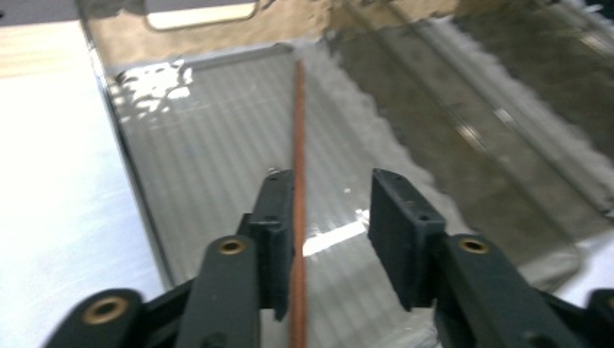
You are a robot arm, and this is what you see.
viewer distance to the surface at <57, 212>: 0.17m
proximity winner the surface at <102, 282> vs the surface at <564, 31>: The surface at <102, 282>
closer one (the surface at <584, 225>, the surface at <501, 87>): The surface at <584, 225>
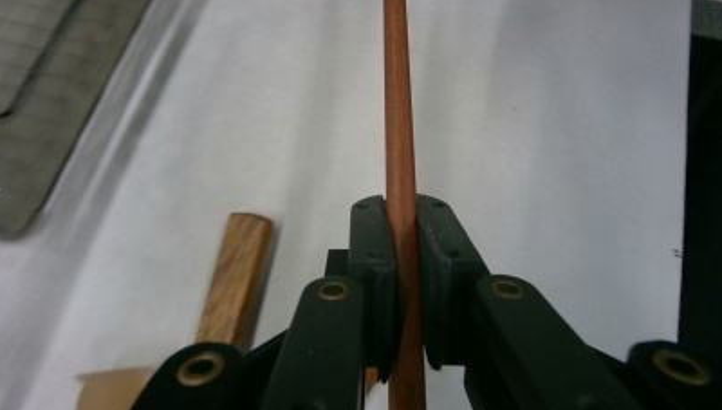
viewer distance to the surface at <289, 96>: 0.17m
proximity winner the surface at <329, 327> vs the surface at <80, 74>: The surface at <329, 327>
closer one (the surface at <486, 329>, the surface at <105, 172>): The surface at <486, 329>
